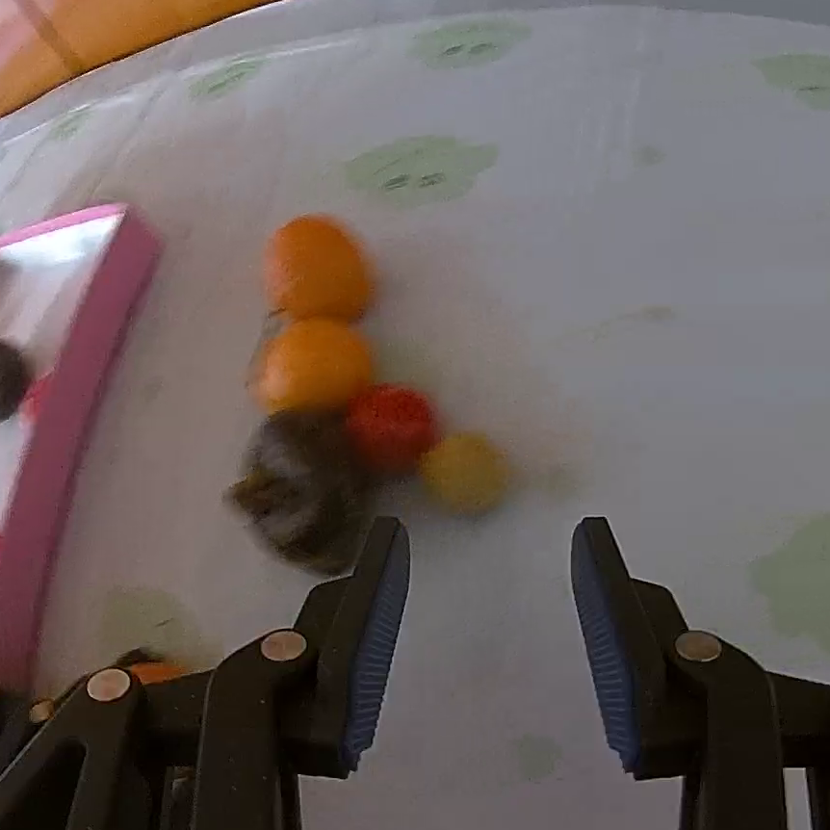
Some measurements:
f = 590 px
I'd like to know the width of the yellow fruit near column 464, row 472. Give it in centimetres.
Around 2.4cm, I'd say.
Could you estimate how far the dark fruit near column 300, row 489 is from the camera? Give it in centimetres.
Depth: 15.3cm.
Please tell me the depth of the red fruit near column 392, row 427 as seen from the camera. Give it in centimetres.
The depth is 17.0cm.
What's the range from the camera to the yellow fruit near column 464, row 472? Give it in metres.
Roughly 0.161m.
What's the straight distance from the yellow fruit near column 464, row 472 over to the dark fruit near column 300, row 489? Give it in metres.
About 0.045m, straight-line.
